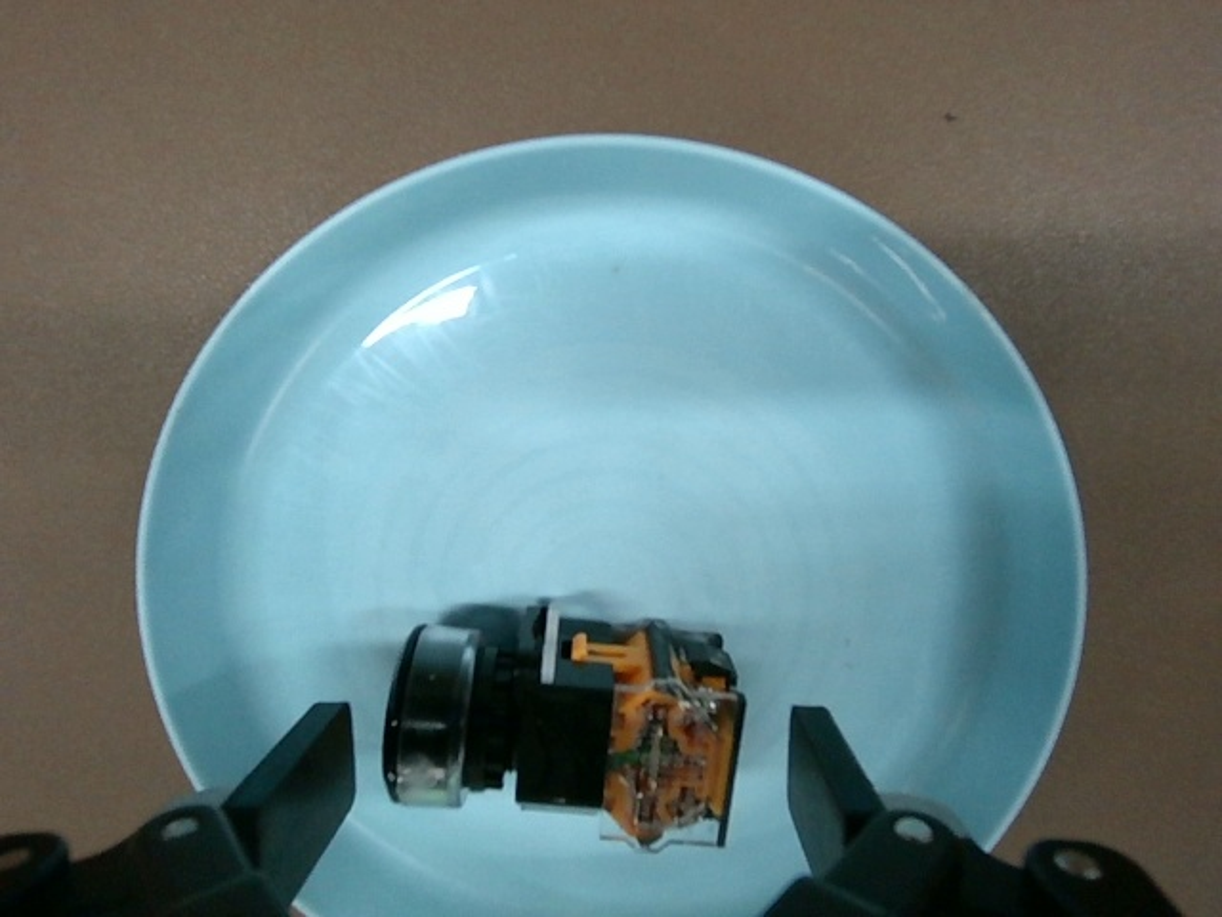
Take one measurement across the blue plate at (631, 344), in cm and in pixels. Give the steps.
True size ~ 18.0 cm
Edge pixels: (140, 527), (1081, 527)
Size in the image = 1081 - 140 = 941 px
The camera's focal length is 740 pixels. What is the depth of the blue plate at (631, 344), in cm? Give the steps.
Depth = focal length * true size / size in the image = 740 * 18.0 / 941 = 14.2 cm
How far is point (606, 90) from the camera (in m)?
0.143
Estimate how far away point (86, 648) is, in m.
0.170
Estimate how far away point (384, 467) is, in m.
0.154
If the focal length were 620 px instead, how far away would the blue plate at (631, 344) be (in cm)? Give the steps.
Depth = focal length * true size / size in the image = 620 * 18.0 / 941 = 11.9 cm
